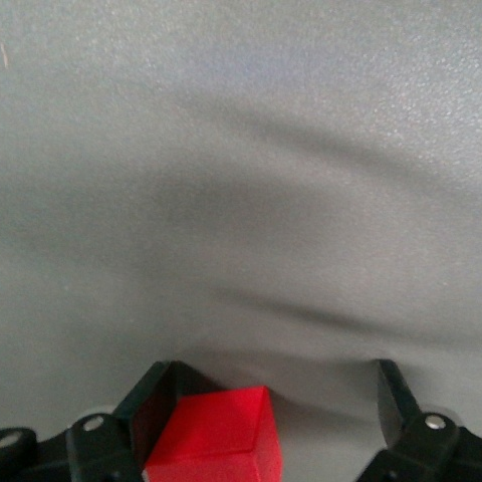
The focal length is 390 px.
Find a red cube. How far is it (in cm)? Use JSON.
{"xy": [220, 437], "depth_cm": 12.0}
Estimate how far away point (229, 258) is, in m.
0.139
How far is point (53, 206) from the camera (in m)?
0.137
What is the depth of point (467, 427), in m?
0.150
